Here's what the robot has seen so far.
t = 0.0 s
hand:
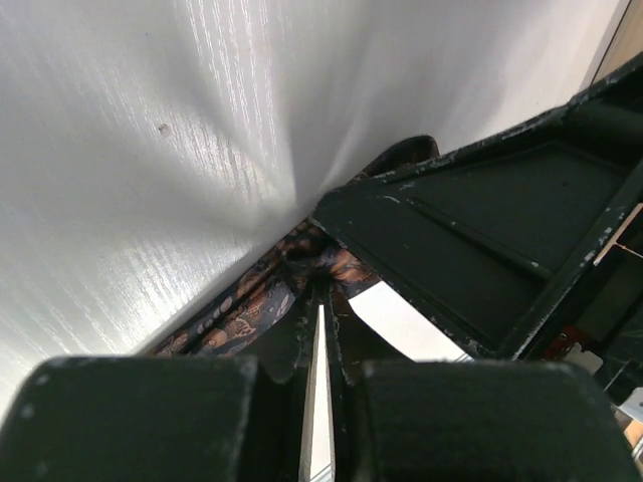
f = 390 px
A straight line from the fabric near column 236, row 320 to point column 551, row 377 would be 122mm long.
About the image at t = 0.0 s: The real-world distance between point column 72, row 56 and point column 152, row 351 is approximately 95mm.
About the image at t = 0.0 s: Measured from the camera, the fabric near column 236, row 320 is 142mm away.
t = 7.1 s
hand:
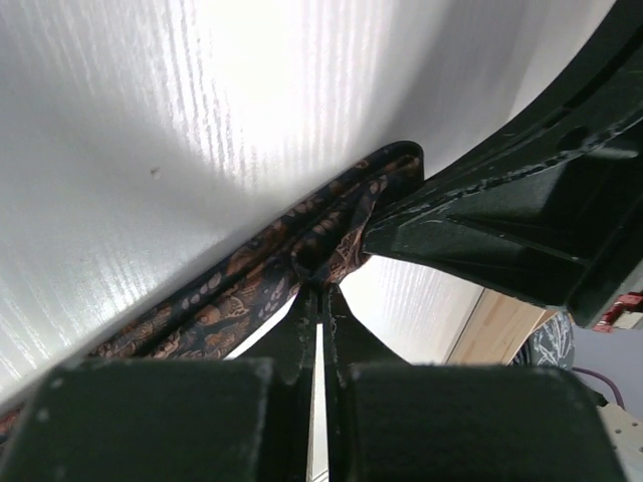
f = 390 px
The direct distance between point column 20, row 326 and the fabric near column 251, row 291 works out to 67mm.
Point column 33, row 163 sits 89mm from the camera.
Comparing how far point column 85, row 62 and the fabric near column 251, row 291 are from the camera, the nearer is point column 85, row 62.
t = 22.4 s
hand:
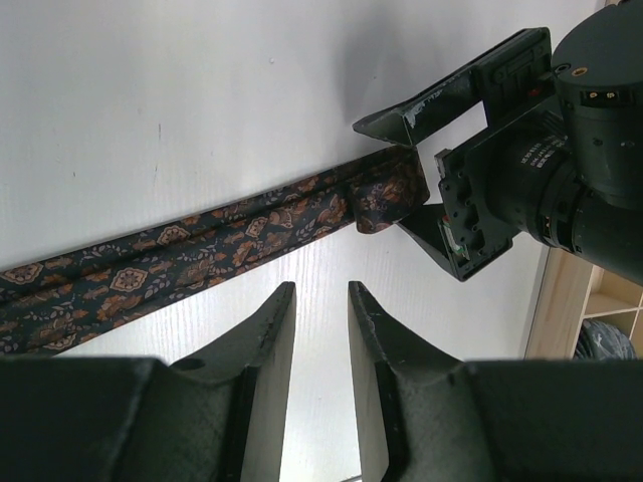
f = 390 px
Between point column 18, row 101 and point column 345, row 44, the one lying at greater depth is point column 345, row 44.
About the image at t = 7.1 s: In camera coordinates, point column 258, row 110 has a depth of 114mm.
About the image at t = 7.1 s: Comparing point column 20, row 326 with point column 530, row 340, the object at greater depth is point column 530, row 340.
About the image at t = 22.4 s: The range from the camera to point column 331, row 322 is 334mm.
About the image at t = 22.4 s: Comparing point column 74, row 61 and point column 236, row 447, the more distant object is point column 74, row 61.
